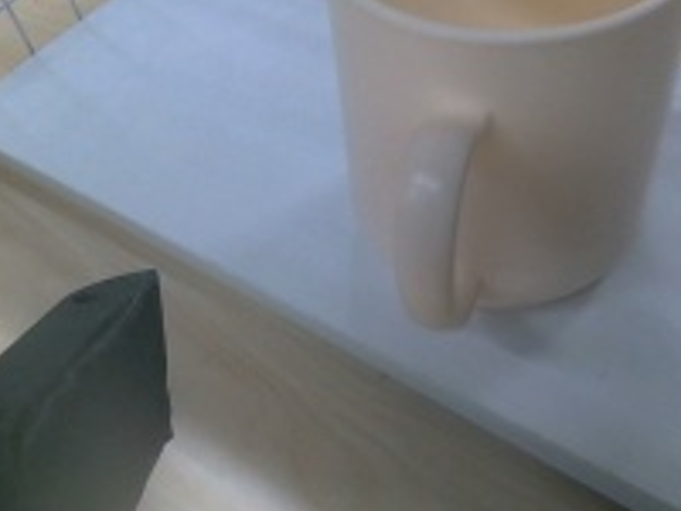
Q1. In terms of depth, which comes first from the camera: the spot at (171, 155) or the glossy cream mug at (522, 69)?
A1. The glossy cream mug at (522, 69)

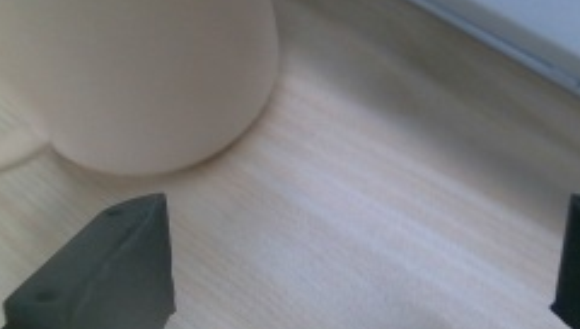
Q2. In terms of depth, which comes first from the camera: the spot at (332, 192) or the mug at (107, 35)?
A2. The mug at (107, 35)

